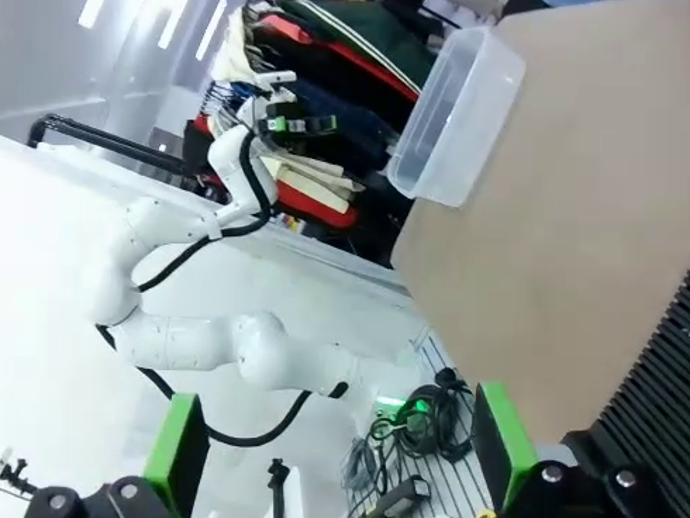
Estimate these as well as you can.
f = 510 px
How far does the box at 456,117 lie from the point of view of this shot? 78.9 centimetres
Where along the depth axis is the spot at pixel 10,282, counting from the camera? 193.7 centimetres
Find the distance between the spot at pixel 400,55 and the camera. 183.6 centimetres
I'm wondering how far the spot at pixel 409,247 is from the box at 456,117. 33.3 centimetres
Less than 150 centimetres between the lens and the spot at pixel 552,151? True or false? true
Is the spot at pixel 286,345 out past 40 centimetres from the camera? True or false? true
